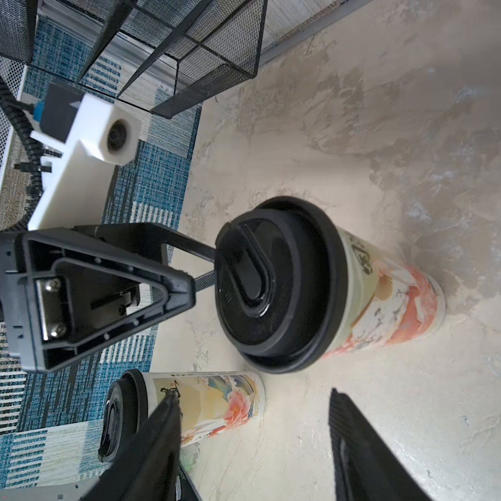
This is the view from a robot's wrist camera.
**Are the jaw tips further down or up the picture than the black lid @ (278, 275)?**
Down.

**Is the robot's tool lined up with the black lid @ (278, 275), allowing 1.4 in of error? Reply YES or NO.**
YES.

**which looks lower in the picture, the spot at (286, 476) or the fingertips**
The spot at (286, 476).

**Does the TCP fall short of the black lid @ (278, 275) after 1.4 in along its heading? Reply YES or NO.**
YES.

